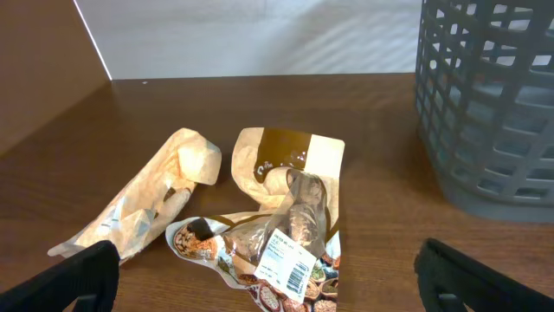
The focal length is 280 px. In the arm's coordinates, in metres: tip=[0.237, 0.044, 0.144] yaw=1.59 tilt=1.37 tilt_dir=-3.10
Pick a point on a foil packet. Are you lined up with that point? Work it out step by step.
Foil packet: pixel (133, 220)
Where the gripper would land if lowered vertically: below the picture
Gap right in the picture ≈ -0.135 m
Gap up in the picture ≈ 0.104 m
Picture right, in the arm's axes = (cos(yaw), sin(yaw)) = (cos(1.59), sin(1.59)) = (-0.019, 1.000)
Picture up, in the arm's axes = (-sin(yaw), cos(yaw)) = (-1.000, -0.019)
Move = gap right × picture right + gap up × picture up = -0.135 × (-0.019, 1.000) + 0.104 × (-1.000, -0.019) = (-0.101, -0.137) m
Goal = tip + move = (0.237, 0.044) + (-0.101, -0.137) = (0.136, -0.093) m
Distance to move = √((-0.101)² + (-0.137)²) = 0.170 m
Lined up (within 0.02 m)? 0.170 ≥ 0.02, so no
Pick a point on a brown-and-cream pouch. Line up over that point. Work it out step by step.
Brown-and-cream pouch: pixel (270, 248)
Where the gripper would land if lowered vertically: below the picture
Gap right in the picture ≈ -0.015 m
Gap up in the picture ≈ 0.074 m
Picture right, in the arm's axes = (cos(yaw), sin(yaw)) = (cos(1.59), sin(1.59)) = (-0.019, 1.000)
Picture up, in the arm's axes = (-sin(yaw), cos(yaw)) = (-1.000, -0.019)
Move = gap right × picture right + gap up × picture up = -0.015 × (-0.019, 1.000) + 0.074 × (-1.000, -0.019) = (-0.074, -0.016) m
Goal = tip + move = (0.237, 0.044) + (-0.074, -0.016) = (0.163, 0.028) m
Distance to move = √((-0.074)² + (-0.016)²) = 0.076 m
Lined up before the move (within 0.02 m)? 0.076 ≥ 0.02, so no
